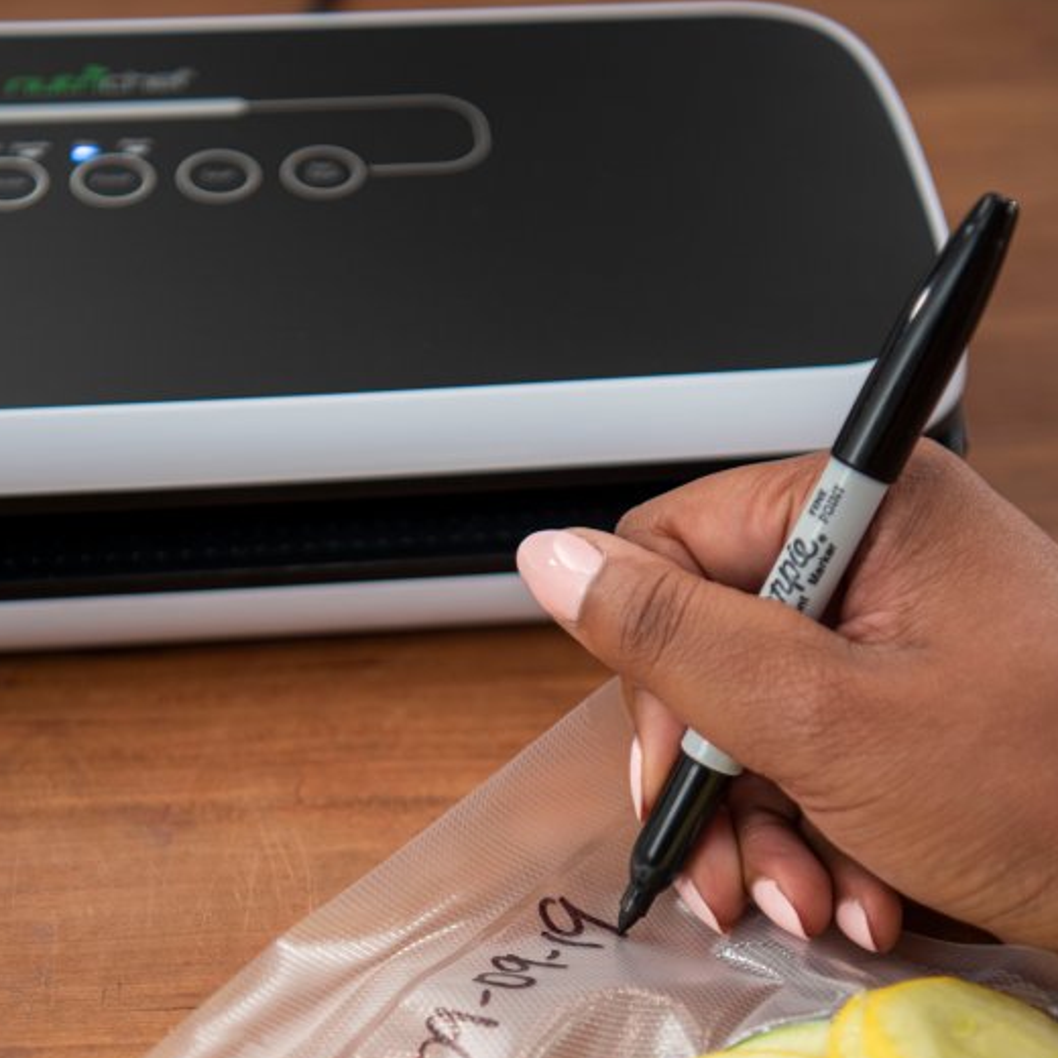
Q1. how wide would u say the sharpie marker near (839, 509) is
A1. 0.011 m

Q2. Tell me how far into the scene the sharpie marker near (839, 509) sits, measured from the camera.
A2. 0.493 m

